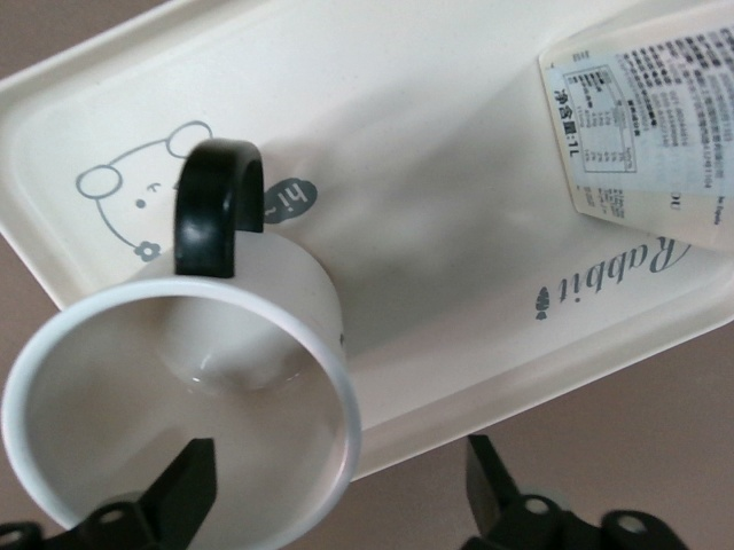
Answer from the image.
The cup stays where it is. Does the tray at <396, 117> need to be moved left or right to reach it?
Left
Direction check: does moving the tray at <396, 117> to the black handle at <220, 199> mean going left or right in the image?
Left
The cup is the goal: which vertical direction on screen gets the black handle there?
Down
